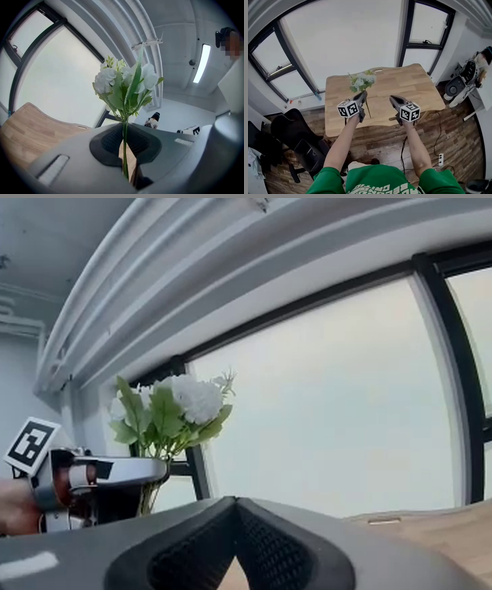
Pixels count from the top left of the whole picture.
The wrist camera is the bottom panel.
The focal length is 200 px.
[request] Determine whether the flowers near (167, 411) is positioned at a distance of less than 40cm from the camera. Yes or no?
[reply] yes
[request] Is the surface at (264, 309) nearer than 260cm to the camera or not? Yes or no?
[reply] yes
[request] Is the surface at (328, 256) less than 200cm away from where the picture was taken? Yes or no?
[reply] yes
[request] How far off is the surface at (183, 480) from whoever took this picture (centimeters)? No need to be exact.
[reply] 154cm
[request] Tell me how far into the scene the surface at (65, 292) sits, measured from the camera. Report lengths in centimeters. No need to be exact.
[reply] 198cm
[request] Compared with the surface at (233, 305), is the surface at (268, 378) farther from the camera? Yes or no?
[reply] yes
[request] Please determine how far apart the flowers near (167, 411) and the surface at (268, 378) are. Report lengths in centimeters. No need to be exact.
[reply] 105cm
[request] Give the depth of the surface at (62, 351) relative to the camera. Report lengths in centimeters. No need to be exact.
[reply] 142cm
